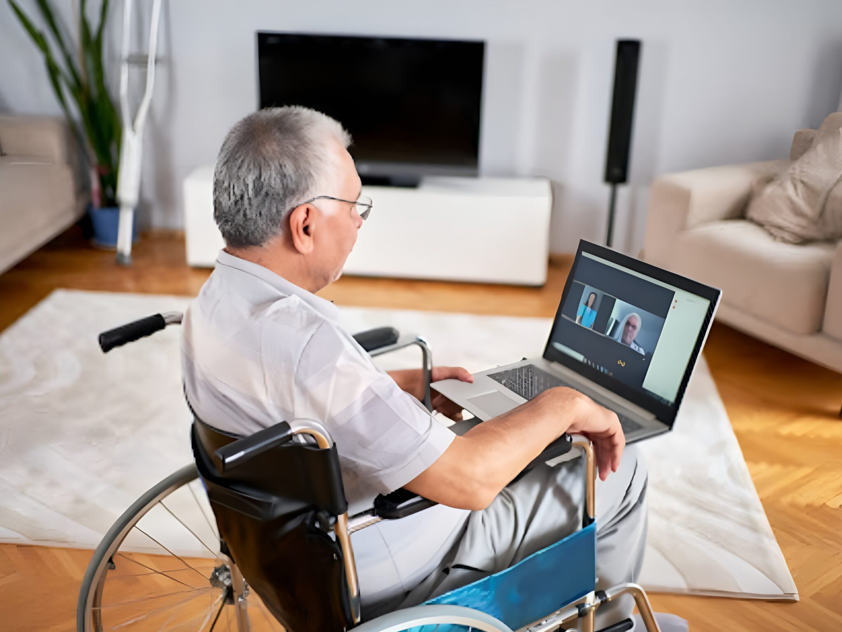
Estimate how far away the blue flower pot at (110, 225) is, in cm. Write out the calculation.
Edges: (92, 227), (136, 227)
Actual span ≈ 20.4 cm
Apparent span = 136 - 92 = 44 px
Focal length ≈ 860 px
Distance from the camera = focal length * actual span / apparent span = 860 * 20.4 / 44 = 398.7 cm
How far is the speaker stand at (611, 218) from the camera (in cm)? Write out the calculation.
Edges: (614, 183), (608, 246)
Actual span ≈ 27.4 cm
Apparent span = sqrt((614 - 608)^2 + (246 - 183)^2) = 63 px
Distance from the camera = focal length * actual span / apparent span = 860 * 27.4 / 63 = 374.0 cm
